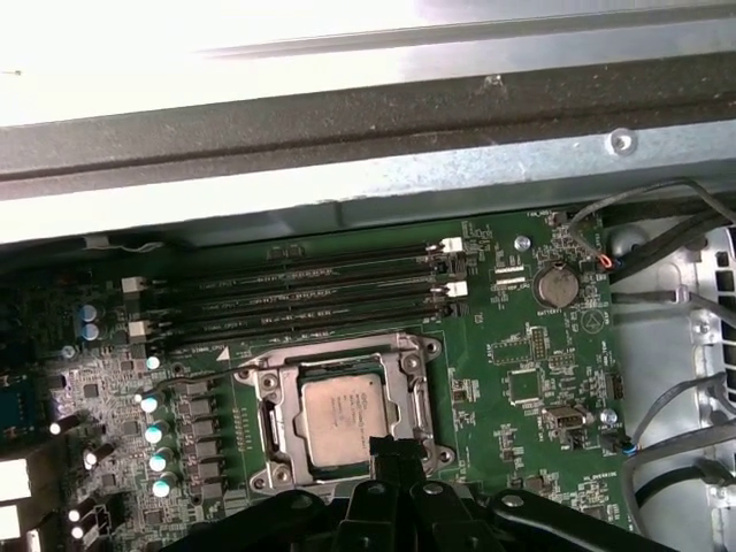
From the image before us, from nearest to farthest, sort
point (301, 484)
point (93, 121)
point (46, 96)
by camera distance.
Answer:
point (93, 121) → point (301, 484) → point (46, 96)

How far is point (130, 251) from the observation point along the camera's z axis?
0.666 ft

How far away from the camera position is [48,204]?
0.074 metres

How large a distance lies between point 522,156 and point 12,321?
0.244 m

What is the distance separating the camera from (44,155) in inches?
2.86

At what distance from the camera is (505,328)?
0.758 feet

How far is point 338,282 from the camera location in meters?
0.224

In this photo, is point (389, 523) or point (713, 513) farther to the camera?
point (713, 513)

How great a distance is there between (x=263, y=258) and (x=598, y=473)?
205mm

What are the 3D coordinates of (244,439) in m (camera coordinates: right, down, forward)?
(-0.061, 0.078, 0.225)

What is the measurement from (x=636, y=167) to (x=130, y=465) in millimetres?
244

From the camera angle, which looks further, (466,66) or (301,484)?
(466,66)

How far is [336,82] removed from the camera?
24.7 cm

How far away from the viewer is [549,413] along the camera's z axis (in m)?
0.230

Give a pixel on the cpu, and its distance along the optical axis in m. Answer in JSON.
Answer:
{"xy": [345, 418], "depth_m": 0.220}

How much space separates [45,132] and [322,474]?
19.3cm

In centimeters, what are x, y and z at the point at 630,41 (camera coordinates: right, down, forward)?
(14.6, -13.3, 24.9)

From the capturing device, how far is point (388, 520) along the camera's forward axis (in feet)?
0.305
